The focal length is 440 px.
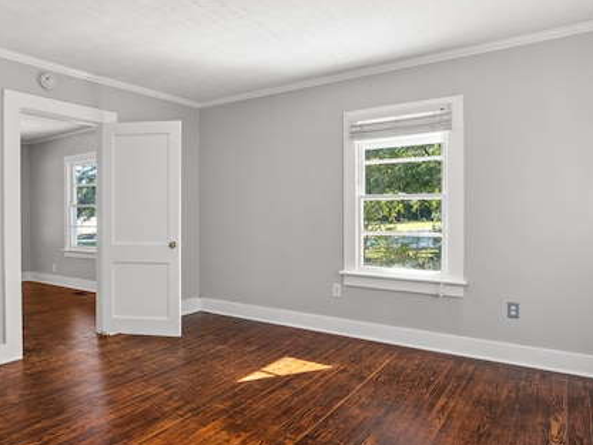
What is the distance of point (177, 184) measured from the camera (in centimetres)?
423

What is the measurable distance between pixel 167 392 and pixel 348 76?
3165mm

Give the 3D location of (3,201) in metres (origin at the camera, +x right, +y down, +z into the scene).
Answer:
(-2.38, -0.17, 3.46)

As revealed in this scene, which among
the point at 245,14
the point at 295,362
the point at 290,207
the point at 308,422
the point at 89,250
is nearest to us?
the point at 308,422

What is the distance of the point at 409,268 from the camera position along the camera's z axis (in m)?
4.09

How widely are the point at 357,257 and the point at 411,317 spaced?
73cm

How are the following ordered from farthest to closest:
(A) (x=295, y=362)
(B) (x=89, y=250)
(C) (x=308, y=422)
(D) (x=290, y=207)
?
(B) (x=89, y=250), (D) (x=290, y=207), (A) (x=295, y=362), (C) (x=308, y=422)

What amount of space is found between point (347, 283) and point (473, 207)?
1340 mm

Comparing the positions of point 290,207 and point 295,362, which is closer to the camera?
point 295,362

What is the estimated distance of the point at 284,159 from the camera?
473cm

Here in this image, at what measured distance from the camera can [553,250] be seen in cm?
342

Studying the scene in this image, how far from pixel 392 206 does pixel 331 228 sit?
0.65 m

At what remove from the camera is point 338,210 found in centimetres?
440

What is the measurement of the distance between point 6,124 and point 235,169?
2305 millimetres

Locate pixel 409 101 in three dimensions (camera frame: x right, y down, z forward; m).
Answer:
(0.98, -1.06, 3.97)

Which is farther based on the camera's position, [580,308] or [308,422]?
[580,308]

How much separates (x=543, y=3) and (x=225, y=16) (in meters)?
2.05

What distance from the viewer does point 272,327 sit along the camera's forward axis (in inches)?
182

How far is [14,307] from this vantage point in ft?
11.5

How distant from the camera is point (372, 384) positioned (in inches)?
122

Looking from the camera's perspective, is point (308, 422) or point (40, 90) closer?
point (308, 422)

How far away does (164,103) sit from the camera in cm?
494

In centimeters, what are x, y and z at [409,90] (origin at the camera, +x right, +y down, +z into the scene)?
(98, -116, 397)
